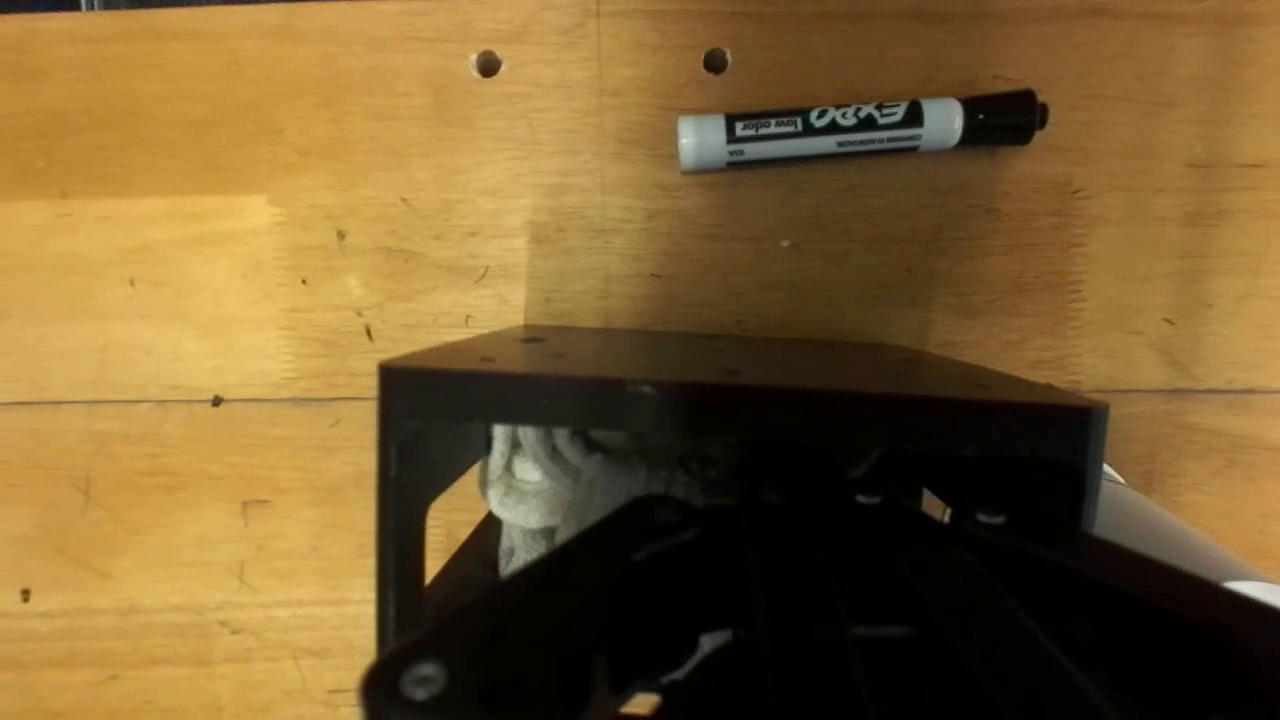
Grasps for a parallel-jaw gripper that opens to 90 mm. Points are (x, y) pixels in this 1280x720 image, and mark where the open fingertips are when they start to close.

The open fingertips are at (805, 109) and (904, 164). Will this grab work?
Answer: No

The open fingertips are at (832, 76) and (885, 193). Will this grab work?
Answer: Yes

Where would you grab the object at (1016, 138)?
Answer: [[852, 78], [857, 193]]

